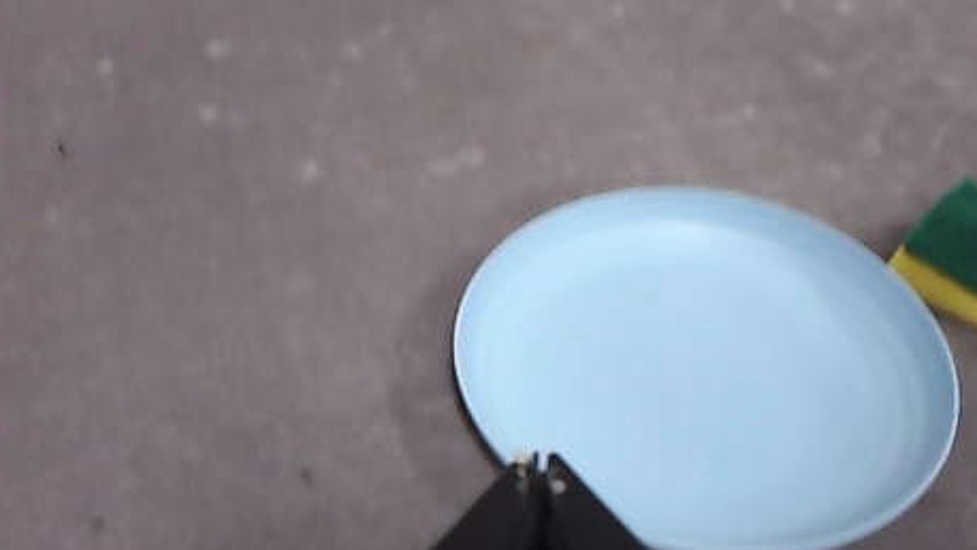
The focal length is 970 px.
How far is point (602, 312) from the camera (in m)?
0.437
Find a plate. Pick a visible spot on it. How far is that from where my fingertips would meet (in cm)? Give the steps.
Where the fingertips would meet: pixel (546, 524), depth ≈ 12.3 cm
Plate: pixel (743, 380), depth ≈ 41.4 cm
Ahead = object depth - fingertip depth = 41.4 - 12.3 = 29.1 cm
Right of the fingertips ≈ 8.6 cm
Down from the fingertips ≈ 0.8 cm
Total distance = √(ahead² + right² + down²) = √(29.1² + 8.6² + 0.8²) = 30.4 cm
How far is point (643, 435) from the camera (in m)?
0.390
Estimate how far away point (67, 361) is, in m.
0.409
